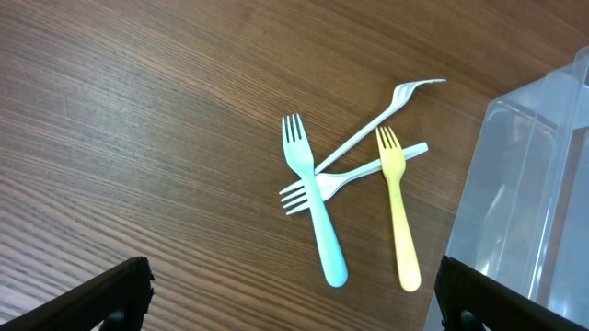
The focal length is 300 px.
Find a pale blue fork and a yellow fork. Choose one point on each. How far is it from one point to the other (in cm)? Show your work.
Pale blue fork: pixel (295, 142), depth ≈ 27.2 cm
Yellow fork: pixel (389, 146), depth ≈ 29.4 cm
Offset across the image ≈ 9.2 cm
Depth offset = 29.4 − 27.2 = 2.2 cm
Straight-line distance = √(offset across the image² + depth offset²) = √(9.2² + 2.2²) = 9.5 cm
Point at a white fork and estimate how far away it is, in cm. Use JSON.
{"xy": [329, 180], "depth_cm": 27.3}
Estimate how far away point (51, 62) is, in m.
0.241
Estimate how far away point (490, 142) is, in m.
0.325
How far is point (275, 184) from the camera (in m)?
0.268
